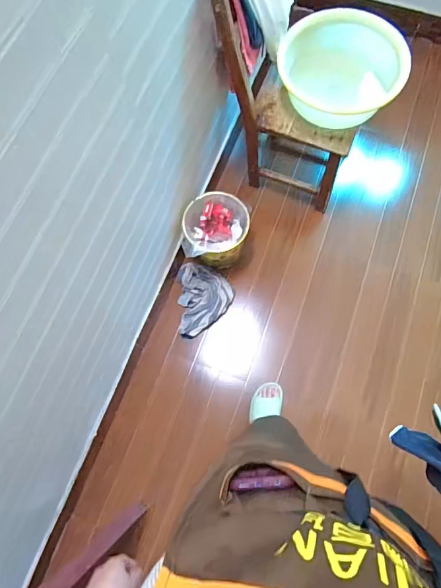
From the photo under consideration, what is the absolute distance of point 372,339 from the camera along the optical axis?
1.34 meters

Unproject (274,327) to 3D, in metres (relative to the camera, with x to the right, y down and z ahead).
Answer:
(0.204, 0.125, 1.387)

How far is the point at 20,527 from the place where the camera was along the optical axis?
3.062 ft

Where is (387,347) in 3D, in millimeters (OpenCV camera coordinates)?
(600, 195, 1323)

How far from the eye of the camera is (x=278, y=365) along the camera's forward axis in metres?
1.35

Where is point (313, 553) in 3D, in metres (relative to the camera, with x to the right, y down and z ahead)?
(0.066, 0.183, 0.264)

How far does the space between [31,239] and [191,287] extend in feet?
2.64

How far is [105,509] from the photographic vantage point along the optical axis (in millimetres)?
1247

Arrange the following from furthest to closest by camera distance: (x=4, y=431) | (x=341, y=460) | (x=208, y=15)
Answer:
1. (x=341, y=460)
2. (x=208, y=15)
3. (x=4, y=431)

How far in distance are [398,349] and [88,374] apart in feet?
3.37

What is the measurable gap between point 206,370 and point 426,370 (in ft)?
2.52

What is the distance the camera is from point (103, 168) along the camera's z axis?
77.1cm

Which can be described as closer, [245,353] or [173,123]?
[173,123]

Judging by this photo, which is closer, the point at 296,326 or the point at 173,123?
the point at 173,123

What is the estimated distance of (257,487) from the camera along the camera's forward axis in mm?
440

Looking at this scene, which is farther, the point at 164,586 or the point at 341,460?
the point at 341,460

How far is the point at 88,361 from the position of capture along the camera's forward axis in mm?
1007

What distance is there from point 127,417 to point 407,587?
118.5 cm

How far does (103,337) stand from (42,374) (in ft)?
0.76

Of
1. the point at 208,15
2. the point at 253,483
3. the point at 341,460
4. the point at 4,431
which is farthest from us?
the point at 341,460

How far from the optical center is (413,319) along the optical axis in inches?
52.64

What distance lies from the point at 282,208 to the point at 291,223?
0.237ft

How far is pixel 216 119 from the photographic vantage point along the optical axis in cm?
129.3
